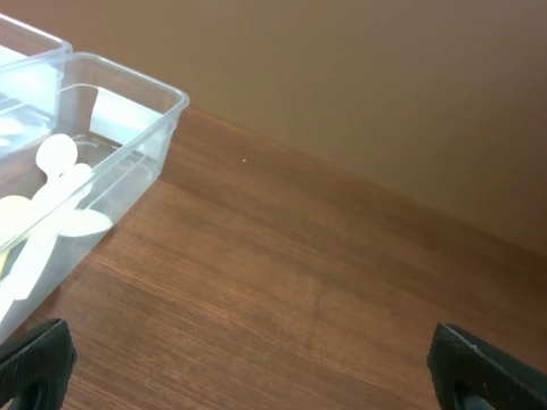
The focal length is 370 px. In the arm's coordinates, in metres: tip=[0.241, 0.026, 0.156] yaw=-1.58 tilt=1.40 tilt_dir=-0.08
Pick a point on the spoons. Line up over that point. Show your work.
Spoons: at (25, 232)
Spot straight below the gripper: below the picture
Gap right in the picture ≈ -0.099 m
Gap up in the picture ≈ 0.094 m
Picture right, in the arm's axes = (cos(yaw), sin(yaw)) = (cos(-1.58), sin(-1.58)) = (-0.009, -1.000)
Picture up, in the arm's axes = (-sin(yaw), cos(yaw)) = (1.000, -0.009)
Move = gap right * picture right + gap up * picture up = -0.099 * (-0.009, -1.000) + 0.094 * (1.000, -0.009) = (0.095, 0.098) m
Goal = tip + move = (0.241, 0.026) + (0.095, 0.098) = (0.336, 0.124) m
Length of the move = sqrt(0.095^2 + 0.098^2) = 0.136 m
Lined up before the move (within 0.02 m)? 0.136 >= 0.02, so no
